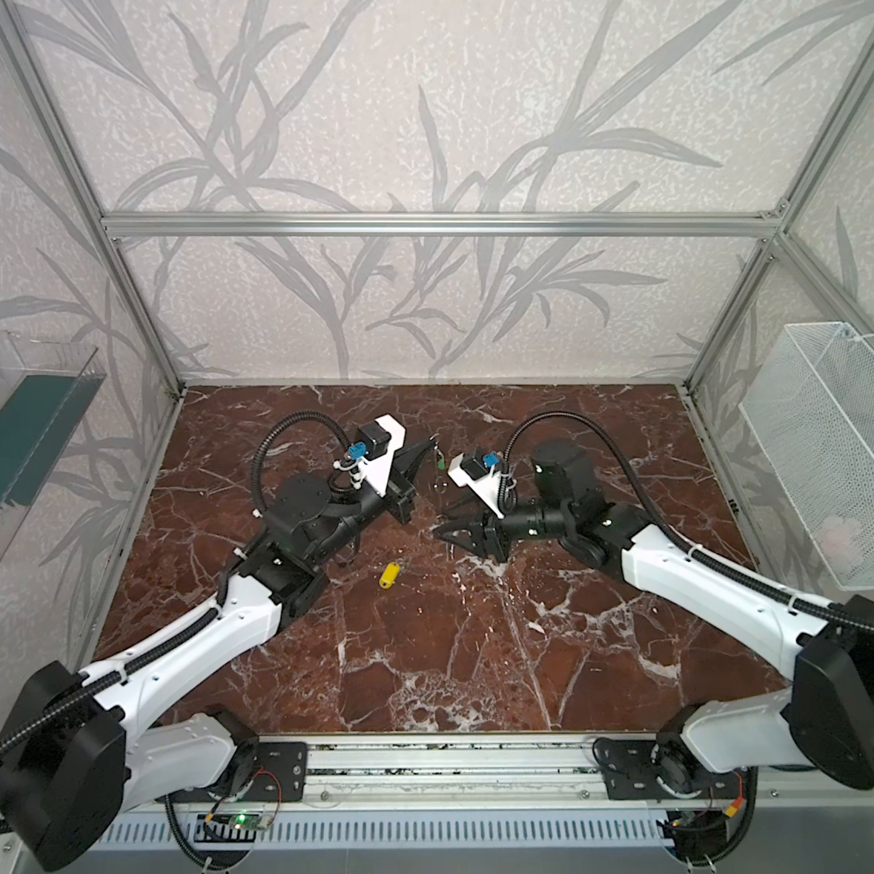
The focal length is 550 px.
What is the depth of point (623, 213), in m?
0.978
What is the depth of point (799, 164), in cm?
90.6
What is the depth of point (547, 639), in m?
0.878
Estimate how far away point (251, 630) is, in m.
0.544
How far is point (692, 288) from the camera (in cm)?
110.6
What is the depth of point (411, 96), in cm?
83.2
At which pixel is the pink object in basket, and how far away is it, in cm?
(842, 543), 74.5 cm
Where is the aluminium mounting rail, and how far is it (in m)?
(388, 773), 0.769 m
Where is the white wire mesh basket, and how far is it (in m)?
(873, 512), 0.782 m
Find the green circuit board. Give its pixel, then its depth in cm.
(241, 819), 72.0 cm
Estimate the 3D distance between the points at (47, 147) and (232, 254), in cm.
31.0
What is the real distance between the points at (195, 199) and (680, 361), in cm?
106.4
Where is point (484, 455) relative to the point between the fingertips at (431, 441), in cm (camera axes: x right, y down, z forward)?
6.5, 1.7, -2.1
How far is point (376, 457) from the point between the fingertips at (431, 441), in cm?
12.7
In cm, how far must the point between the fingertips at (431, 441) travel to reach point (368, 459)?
13.3
